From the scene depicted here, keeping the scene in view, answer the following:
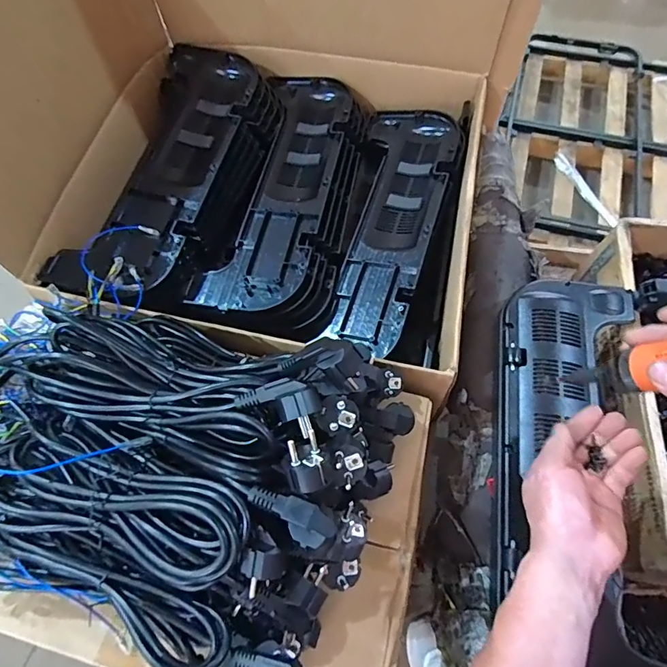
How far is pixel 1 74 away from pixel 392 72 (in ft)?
1.86

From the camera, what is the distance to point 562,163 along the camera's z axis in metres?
1.77

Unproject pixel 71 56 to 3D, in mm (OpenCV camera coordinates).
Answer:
(-354, -375, 626)

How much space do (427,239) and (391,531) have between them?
0.40 m

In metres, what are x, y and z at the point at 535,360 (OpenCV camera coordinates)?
(0.250, 0.033, 0.572)

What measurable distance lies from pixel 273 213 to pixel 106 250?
26.3cm

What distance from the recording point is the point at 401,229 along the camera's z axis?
2.308 ft

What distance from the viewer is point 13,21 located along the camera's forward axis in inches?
21.81

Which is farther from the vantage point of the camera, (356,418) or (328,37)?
(328,37)

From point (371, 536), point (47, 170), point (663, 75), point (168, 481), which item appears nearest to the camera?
point (168, 481)

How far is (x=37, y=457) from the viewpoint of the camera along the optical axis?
1.409 feet

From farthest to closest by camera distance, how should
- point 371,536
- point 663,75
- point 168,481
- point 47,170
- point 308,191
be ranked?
point 663,75 > point 308,191 > point 47,170 > point 371,536 > point 168,481

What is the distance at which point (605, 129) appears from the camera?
1.86 m

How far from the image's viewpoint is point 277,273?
0.65 meters

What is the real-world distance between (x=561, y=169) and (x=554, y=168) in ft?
0.28

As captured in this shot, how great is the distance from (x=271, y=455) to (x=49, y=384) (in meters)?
0.22

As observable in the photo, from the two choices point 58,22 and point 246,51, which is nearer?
point 58,22

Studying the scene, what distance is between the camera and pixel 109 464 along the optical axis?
0.39 m

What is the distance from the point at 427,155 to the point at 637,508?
589mm

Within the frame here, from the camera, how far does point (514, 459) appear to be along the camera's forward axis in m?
0.53

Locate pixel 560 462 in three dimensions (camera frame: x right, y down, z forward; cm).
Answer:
(21.2, 12.1, 43.4)

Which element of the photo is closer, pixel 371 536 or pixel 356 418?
pixel 356 418

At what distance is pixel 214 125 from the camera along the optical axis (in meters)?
0.76
